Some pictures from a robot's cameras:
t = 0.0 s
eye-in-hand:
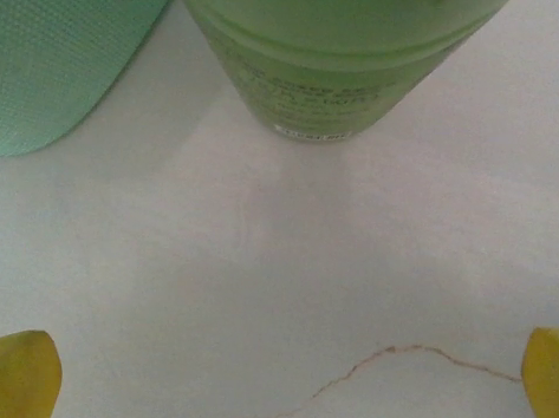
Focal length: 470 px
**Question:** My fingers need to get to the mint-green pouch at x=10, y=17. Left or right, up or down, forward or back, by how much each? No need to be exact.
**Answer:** Left 53 mm, then up 62 mm, then forward 22 mm

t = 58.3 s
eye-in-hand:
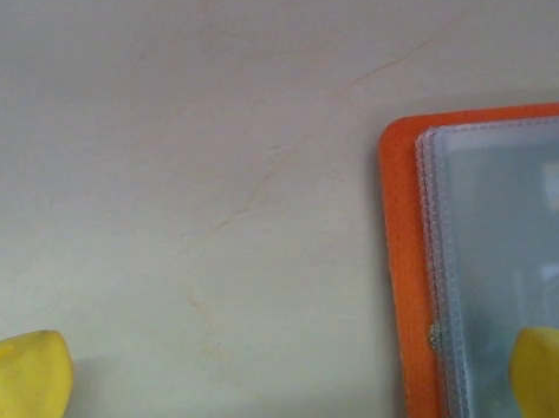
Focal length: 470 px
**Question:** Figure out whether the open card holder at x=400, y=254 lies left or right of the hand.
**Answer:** Right

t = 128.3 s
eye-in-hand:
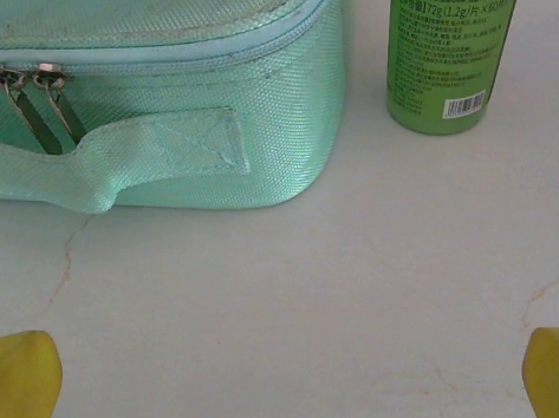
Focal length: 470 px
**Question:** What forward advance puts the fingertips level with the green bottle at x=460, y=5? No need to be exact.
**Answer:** 114 mm

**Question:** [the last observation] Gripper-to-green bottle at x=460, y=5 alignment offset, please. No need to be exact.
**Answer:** Right 64 mm, then up 57 mm

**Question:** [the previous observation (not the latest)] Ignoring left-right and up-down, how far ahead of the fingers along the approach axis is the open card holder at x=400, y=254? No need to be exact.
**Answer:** 24 mm

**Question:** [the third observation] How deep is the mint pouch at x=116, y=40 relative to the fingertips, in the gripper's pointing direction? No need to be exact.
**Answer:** 78 mm

